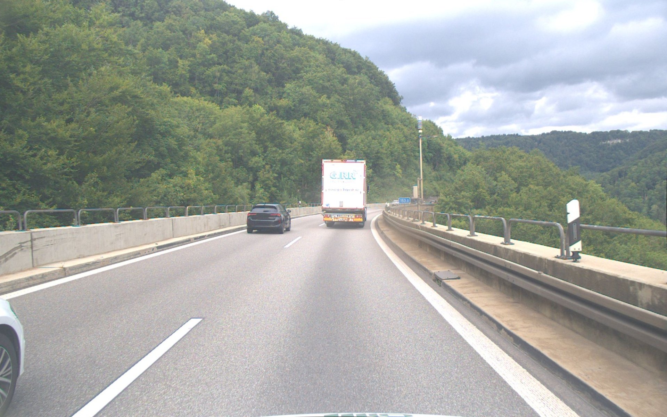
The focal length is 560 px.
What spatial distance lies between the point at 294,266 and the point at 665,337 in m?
10.1

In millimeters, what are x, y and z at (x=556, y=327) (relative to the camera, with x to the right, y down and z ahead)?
(2468, 1321, 6372)

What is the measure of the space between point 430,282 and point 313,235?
15.2 m

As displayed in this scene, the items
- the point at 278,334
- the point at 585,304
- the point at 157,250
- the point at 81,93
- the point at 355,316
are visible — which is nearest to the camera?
the point at 585,304

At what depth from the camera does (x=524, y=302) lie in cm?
791

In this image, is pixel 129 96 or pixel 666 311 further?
pixel 129 96

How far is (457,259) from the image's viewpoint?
12487 mm

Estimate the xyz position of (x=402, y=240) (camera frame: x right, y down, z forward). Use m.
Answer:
(2.41, 1.28, 21.18)

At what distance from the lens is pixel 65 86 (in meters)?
23.7

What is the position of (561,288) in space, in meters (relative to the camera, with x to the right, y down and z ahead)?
(2.55, 0.91, 6.43)

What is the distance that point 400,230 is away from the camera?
25.5m

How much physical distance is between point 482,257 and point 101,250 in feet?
32.7

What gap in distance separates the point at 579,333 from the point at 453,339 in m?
1.35

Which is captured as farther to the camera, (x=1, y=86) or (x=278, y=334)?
(x=1, y=86)

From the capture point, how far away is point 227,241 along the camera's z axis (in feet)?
70.3

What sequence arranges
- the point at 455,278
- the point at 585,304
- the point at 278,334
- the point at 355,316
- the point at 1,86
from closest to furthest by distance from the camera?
1. the point at 585,304
2. the point at 278,334
3. the point at 355,316
4. the point at 455,278
5. the point at 1,86

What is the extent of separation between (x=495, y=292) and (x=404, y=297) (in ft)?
4.84

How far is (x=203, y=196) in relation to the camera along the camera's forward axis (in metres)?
30.2

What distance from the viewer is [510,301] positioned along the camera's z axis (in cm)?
804

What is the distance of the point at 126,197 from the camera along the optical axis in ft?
71.0

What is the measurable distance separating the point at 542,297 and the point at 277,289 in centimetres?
461

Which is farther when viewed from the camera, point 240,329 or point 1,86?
point 1,86

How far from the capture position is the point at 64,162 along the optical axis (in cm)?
1771
